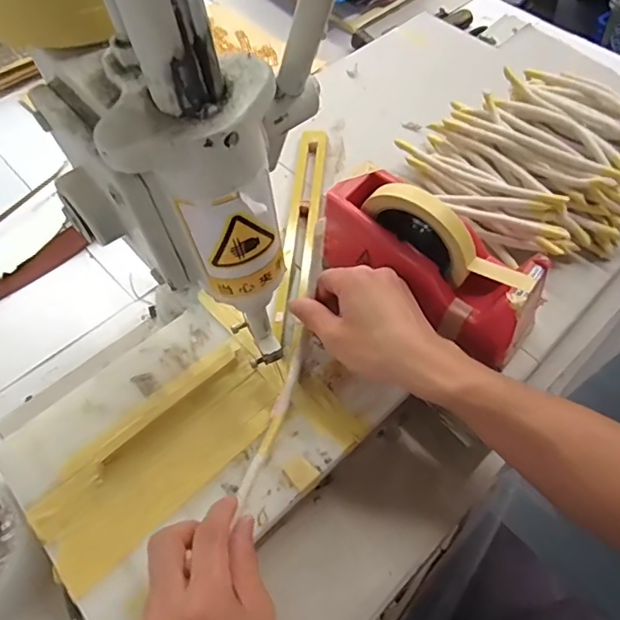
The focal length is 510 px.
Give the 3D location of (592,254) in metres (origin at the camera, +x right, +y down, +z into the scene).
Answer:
(0.285, -0.056, 0.488)

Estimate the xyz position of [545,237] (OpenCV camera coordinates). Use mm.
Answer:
(227, -69, 471)

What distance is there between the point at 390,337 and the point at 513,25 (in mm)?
622

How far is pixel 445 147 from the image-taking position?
0.561m

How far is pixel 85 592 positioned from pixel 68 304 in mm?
309

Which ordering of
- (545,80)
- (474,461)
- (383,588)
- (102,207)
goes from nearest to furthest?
1. (102,207)
2. (383,588)
3. (474,461)
4. (545,80)

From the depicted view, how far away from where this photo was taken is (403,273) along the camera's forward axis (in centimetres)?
42.3

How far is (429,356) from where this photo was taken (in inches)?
14.67

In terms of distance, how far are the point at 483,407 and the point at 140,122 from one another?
11.30 inches

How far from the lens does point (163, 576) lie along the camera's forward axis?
32.0cm

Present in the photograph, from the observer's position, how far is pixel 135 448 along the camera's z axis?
43.0 centimetres

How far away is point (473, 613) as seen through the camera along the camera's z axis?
535mm

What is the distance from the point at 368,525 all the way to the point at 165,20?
398mm

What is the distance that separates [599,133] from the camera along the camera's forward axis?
19.11 inches

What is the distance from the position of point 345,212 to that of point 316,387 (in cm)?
15.2

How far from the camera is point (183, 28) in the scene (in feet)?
0.658

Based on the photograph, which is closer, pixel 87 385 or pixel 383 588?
pixel 383 588

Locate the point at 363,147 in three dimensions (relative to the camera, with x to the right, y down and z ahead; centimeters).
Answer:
(6.4, -19.0, 59.3)

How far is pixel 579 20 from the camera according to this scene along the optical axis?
172.5 cm

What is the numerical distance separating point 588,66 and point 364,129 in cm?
36.6

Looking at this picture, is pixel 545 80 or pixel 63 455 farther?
pixel 545 80

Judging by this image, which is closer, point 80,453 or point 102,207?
point 102,207

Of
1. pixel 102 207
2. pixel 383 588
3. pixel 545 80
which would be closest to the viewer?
pixel 102 207
